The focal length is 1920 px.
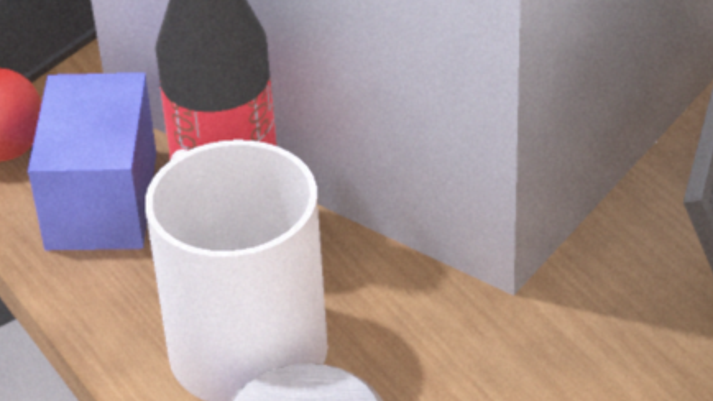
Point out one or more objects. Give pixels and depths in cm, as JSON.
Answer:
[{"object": "block", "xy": [92, 161], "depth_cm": 107.3}, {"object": "bottle", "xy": [209, 33], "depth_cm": 99.2}]

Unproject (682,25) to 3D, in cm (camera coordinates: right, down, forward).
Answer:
(18.8, -10.1, 112.3)

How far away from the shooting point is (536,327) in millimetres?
1050

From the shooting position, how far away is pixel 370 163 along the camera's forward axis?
42.43 inches

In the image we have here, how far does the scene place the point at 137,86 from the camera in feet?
3.679

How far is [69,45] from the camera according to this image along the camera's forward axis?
1.240m

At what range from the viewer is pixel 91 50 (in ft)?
4.102

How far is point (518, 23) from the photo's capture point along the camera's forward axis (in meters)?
0.943

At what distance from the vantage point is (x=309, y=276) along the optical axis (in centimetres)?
98.1

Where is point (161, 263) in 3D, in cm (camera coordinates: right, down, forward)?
(-9.9, 3.2, 97.0)

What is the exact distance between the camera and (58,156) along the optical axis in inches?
42.41
